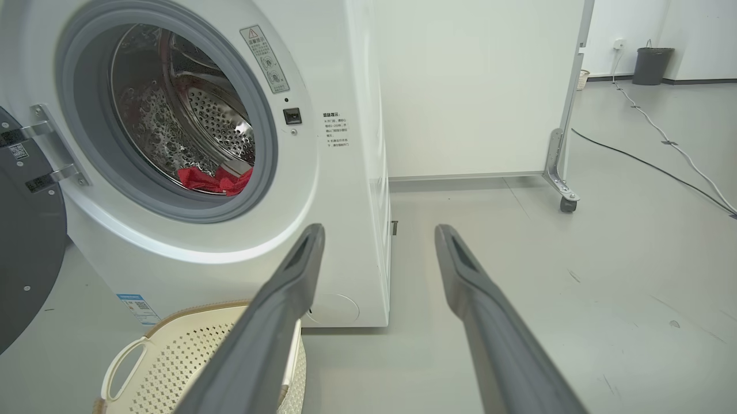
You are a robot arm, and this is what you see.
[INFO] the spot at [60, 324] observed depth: 0.72 m.
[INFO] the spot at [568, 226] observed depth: 0.82 m.
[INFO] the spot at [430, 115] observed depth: 0.91 m.
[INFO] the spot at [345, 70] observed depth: 0.33 m.
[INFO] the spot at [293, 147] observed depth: 0.40 m.
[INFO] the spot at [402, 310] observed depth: 0.65 m.
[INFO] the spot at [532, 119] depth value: 0.89 m.
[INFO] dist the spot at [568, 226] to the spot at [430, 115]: 0.55 m.
